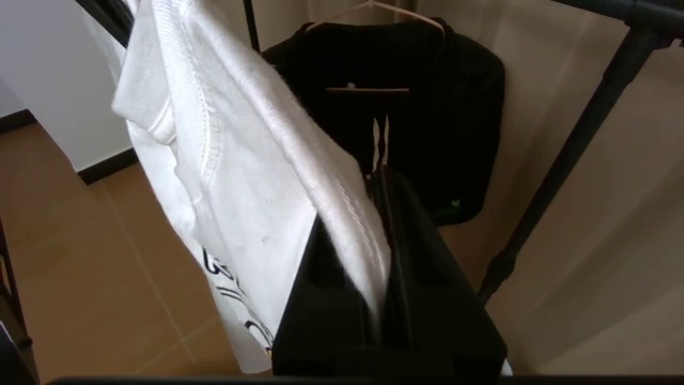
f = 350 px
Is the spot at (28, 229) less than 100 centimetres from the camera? No
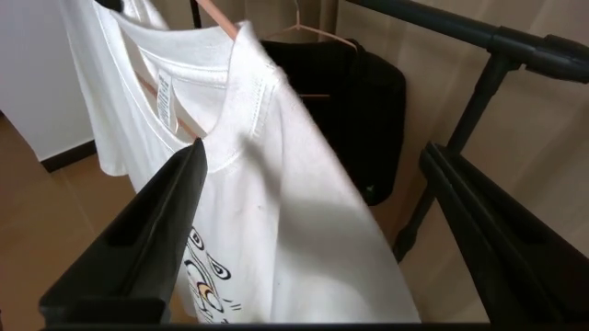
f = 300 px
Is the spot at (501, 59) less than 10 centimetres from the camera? No
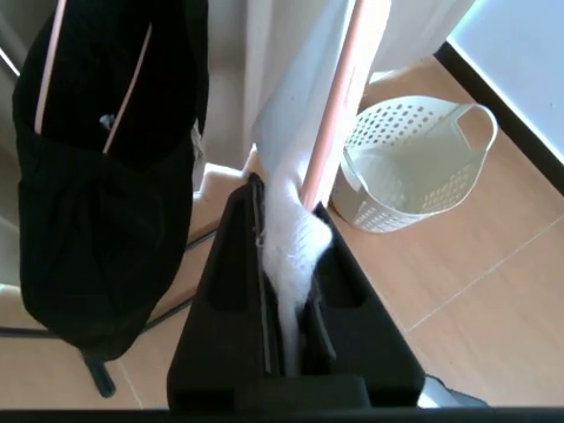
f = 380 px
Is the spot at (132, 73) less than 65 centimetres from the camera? Yes
